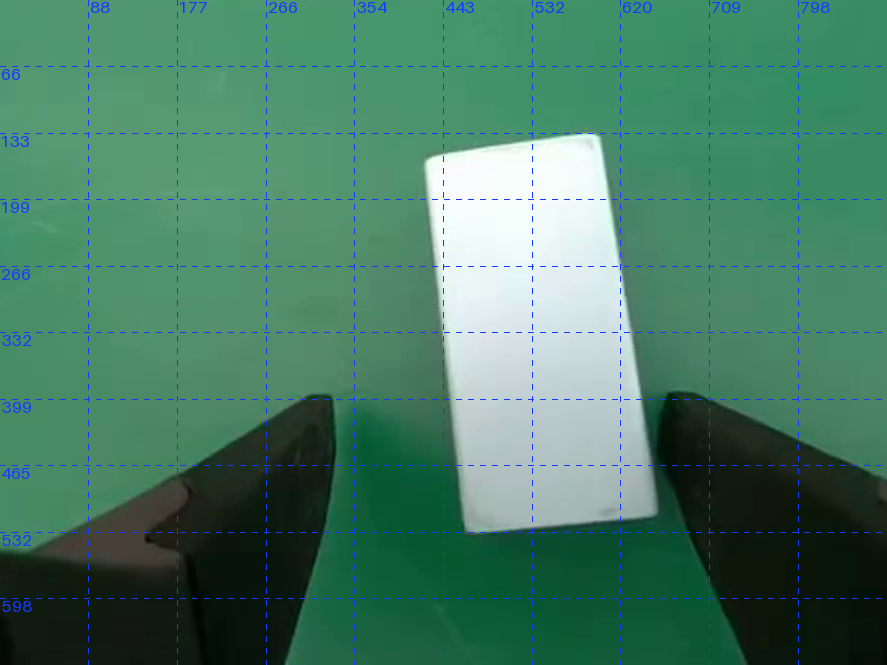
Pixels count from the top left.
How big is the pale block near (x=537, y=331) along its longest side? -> Looks like 5 centimeters.
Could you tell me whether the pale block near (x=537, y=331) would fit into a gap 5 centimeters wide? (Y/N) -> Y
